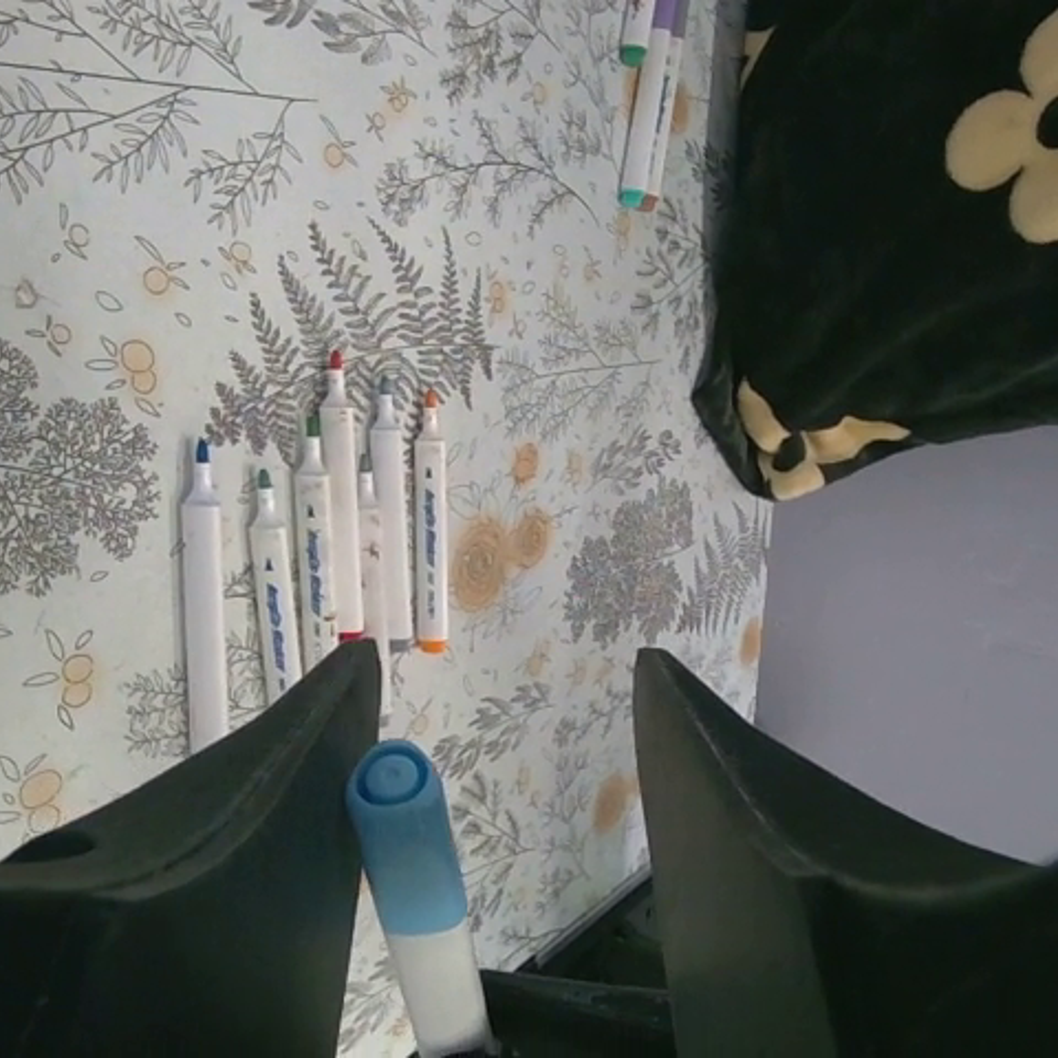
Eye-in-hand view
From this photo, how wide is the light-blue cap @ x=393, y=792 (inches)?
About 0.4 in
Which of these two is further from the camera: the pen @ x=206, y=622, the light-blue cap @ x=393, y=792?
The pen
